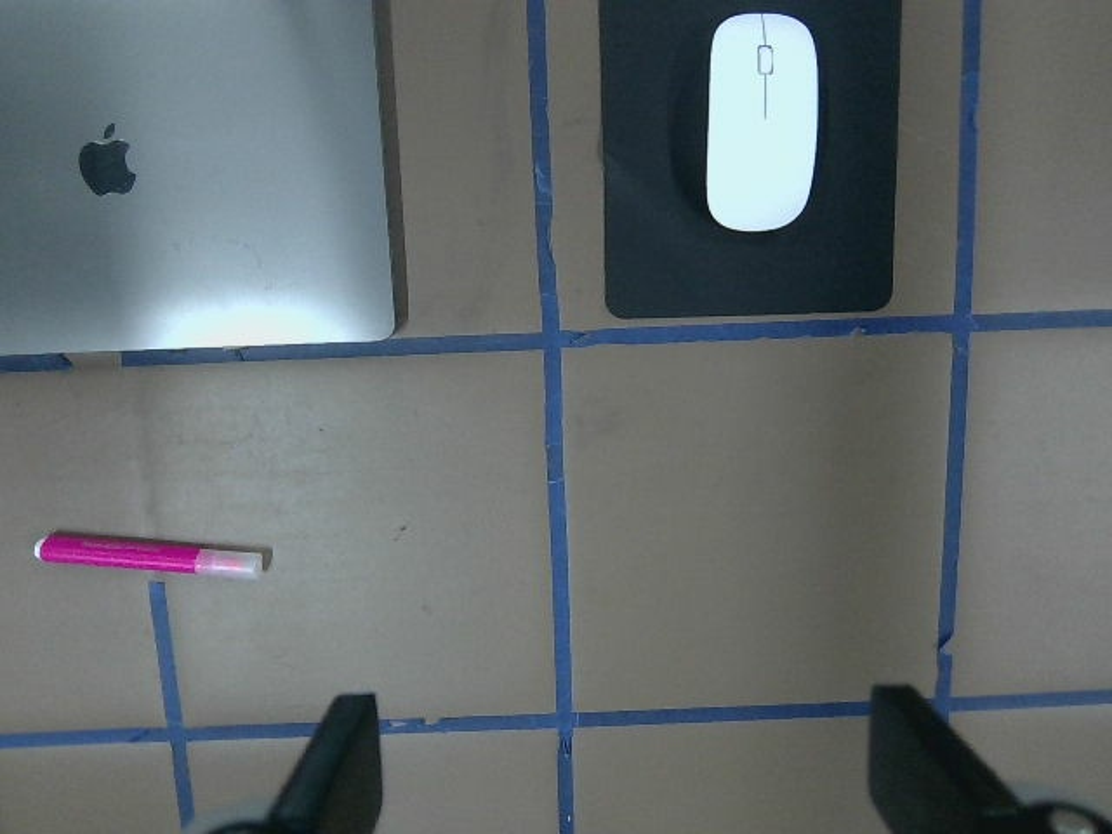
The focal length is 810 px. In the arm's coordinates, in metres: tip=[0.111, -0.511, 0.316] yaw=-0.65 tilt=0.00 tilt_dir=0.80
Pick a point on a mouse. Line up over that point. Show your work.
Mouse: at (761, 112)
Where the gripper would land: (581, 455)
Gap right in the picture: about 0.098 m
Gap up in the picture: about 0.186 m
Picture right, in the arm's axes = (cos(yaw), sin(yaw)) = (cos(-0.65), sin(-0.65)) = (0.796, -0.605)
Picture up, in the arm's axes = (-sin(yaw), cos(yaw)) = (0.605, 0.796)
Move = gap right * picture right + gap up * picture up = 0.098 * (0.796, -0.605) + 0.186 * (0.605, 0.796) = (0.191, 0.089) m
Goal = tip + move = (0.111, -0.511) + (0.191, 0.089) = (0.302, -0.422) m
Distance to move = sqrt(0.191^2 + 0.089^2) = 0.211 m
Lined up before moving (within 0.02 m)? 0.211 >= 0.02, so no
